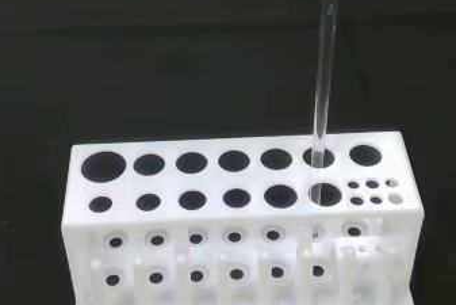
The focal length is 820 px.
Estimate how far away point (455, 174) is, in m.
0.66
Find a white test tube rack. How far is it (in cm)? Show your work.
Pixel: (244, 252)
Edges: (65, 247), (420, 231)
Span in pixels = √((420 − 65)² + (247 − 231)²) = 355 px
Actual span ≈ 22.7 cm
Distance = focal length × actual span / span in pixels = 820 × 22.7 / 355 = 52.4 cm
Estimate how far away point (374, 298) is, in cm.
56.5
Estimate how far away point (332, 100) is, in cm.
72.6
